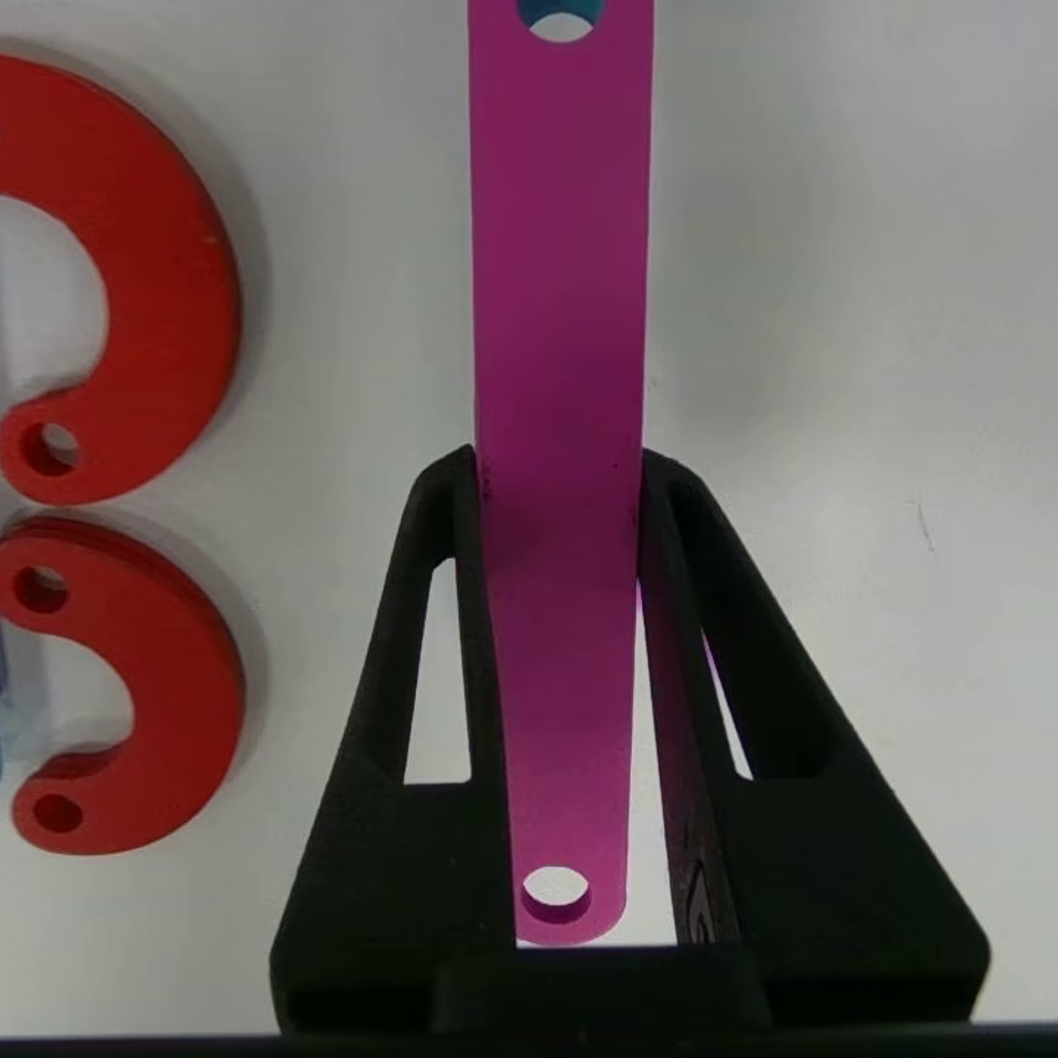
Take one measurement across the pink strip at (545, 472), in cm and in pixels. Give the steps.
Actual size ~ 2.0 cm
Endpoints: (478, 472), (641, 472)
Size in the image = 641 - 478 = 163 px
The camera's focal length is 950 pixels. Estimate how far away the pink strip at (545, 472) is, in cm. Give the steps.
Depth = focal length * actual size / size in the image = 950 * 2.0 / 163 = 11.7 cm
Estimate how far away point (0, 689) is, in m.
0.18
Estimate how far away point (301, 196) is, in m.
0.15
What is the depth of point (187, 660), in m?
0.18
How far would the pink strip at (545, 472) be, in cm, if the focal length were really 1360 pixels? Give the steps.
Depth = focal length * actual size / size in the image = 1360 * 2.0 / 163 = 16.7 cm
